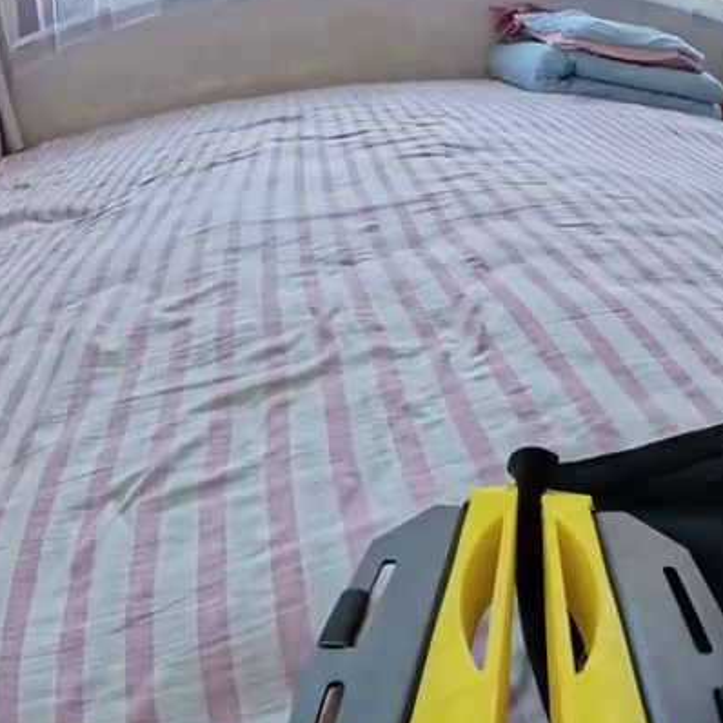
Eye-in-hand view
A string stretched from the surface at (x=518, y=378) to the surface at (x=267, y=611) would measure 20.0 cm.
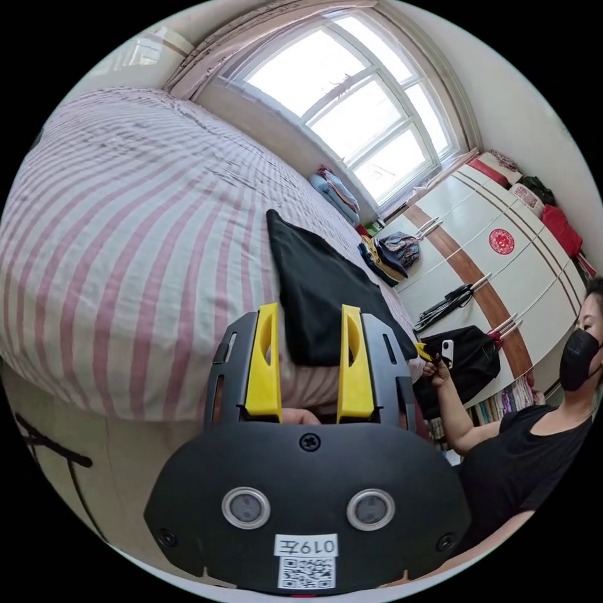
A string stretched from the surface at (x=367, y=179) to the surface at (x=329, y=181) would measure 111.7 cm.
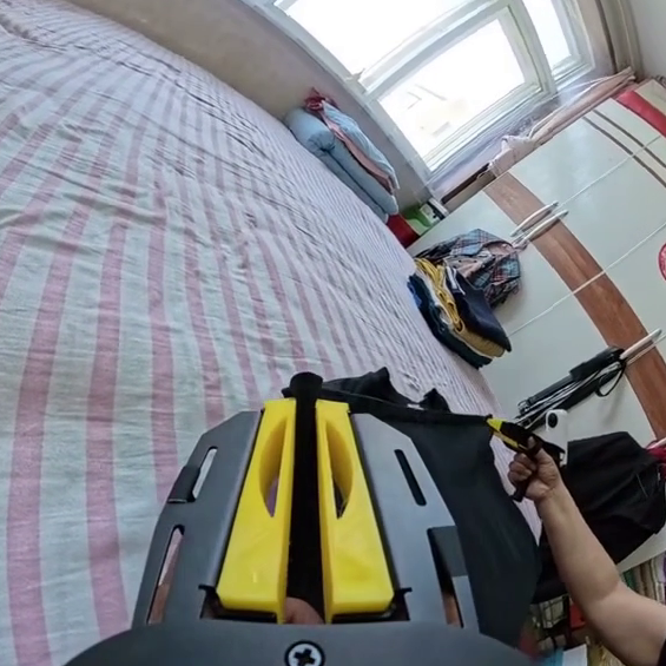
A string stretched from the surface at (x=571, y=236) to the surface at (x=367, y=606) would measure 227.3 cm.
